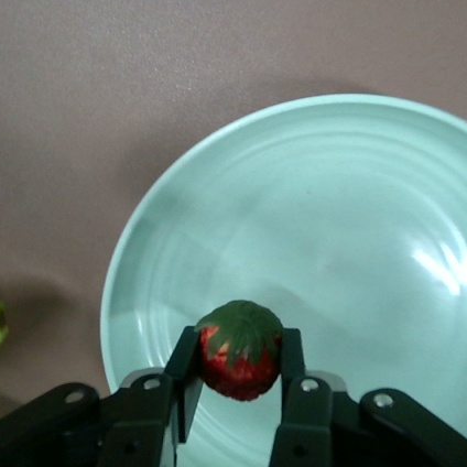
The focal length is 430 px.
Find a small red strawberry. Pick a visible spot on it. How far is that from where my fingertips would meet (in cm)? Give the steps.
Where the fingertips would meet: pixel (241, 368), depth ≈ 16.4 cm
Small red strawberry: pixel (240, 334), depth ≈ 14.1 cm
Ahead = object depth - fingertip depth = 14.1 - 16.4 = -2.3 cm
Right of the fingertips ≈ 0.1 cm
Down from the fingertips ≈ -2.0 cm
Straight-line distance = √(ahead² + right² + down²) = √((-2.3)² + 0.1² + (-2.0)²) = 3.0 cm
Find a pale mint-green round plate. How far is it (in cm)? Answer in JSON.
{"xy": [398, 238], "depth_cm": 19.1}
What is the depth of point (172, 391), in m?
0.12
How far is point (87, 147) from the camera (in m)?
0.19
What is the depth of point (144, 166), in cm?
18.9
